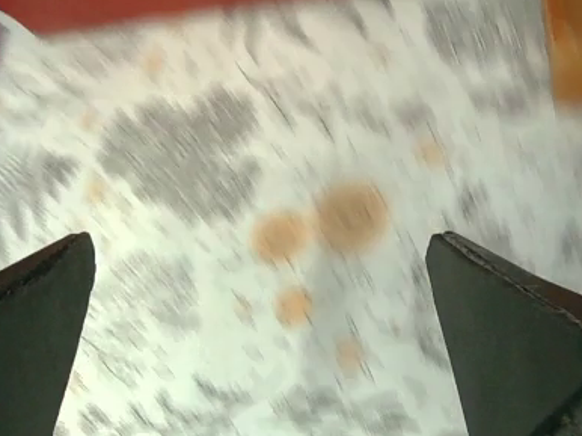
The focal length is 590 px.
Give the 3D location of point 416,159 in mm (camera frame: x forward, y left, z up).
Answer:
(304, -64, 30)

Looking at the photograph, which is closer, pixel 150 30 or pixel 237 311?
pixel 237 311

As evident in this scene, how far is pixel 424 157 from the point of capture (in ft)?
0.993

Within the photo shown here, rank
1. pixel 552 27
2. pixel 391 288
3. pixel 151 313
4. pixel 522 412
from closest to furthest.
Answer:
pixel 522 412
pixel 552 27
pixel 391 288
pixel 151 313

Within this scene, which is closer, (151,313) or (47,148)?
(151,313)

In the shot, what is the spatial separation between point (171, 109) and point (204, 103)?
0.083 feet

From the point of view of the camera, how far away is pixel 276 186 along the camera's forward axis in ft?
1.091

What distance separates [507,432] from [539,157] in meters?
0.200

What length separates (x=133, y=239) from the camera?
0.362 meters

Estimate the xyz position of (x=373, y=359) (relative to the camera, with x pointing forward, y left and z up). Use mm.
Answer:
(284, -38, -66)

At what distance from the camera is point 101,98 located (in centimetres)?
41.1

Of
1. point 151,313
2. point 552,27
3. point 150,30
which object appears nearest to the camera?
point 552,27

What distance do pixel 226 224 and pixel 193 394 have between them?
0.093 meters

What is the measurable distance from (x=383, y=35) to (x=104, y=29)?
218 mm

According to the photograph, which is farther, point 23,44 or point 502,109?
point 23,44

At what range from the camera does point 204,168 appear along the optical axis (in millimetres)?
357

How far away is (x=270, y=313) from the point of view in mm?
311

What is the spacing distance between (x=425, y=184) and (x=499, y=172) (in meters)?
0.035

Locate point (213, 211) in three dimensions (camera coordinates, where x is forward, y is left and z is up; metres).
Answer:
(0.344, 0.046, 0.004)

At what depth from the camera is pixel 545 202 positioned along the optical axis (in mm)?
273

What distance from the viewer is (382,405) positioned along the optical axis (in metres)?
0.277

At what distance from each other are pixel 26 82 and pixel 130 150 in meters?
0.138

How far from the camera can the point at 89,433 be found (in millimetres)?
334
